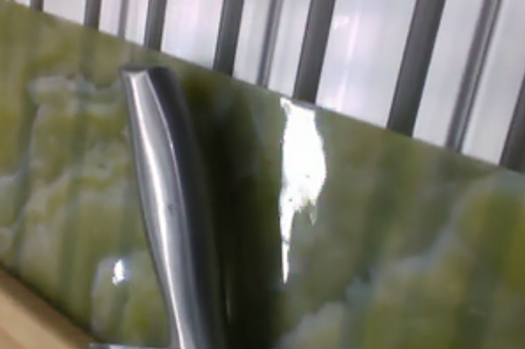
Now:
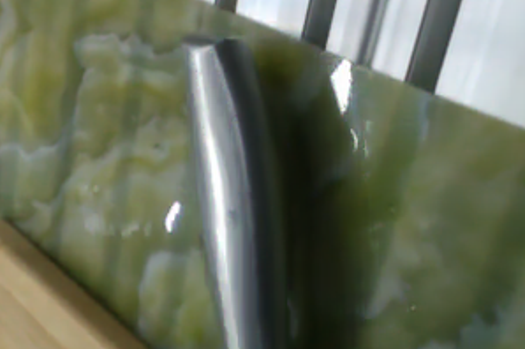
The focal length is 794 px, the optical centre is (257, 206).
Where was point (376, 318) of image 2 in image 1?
[284, 290]
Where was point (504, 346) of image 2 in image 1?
[378, 298]
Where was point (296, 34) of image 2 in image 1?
[209, 66]
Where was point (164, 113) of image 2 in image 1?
[107, 138]
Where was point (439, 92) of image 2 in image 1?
[318, 103]
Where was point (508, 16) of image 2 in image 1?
[361, 42]
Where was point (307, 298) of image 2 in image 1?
[230, 282]
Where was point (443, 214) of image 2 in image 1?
[327, 199]
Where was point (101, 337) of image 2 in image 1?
[60, 336]
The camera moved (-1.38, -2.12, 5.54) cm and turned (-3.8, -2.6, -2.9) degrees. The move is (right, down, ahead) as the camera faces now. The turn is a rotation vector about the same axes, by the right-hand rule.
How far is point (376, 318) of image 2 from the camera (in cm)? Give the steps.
Match in image 1: (284, 290)
Lens distortion: small
Corrected for the turn = (284, 290) rotated by (3.8, 2.6, 2.9) degrees = (317, 239)
Disparity in y = 239 - 318 = -79 px
Pixels from centre = 239 - 206 = 33 px
Depth = (focal length * move down - pixels from centre * move ahead) / disparity = (794 * (-2.12) - 33 * 5.54) / (-79) = (-1683.28 - 182.82) / (-79) = -1866.1 / (-79) = 23.6 cm
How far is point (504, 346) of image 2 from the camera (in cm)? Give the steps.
Match in image 1: (378, 298)
Lens distortion: small
Corrected for the turn = (378, 298) rotated by (3.8, 2.6, 2.9) degrees = (411, 252)
Disparity in y = 252 - 346 = -94 px
Pixels from centre = 252 - 206 = 46 px
Depth = (focal length * move down - pixels from centre * move ahead) / disparity = (794 * (-2.12) - 46 * 5.54) / (-94) = (-1683.28 - 254.84) / (-94) = -1938.12 / (-94) = 20.6 cm
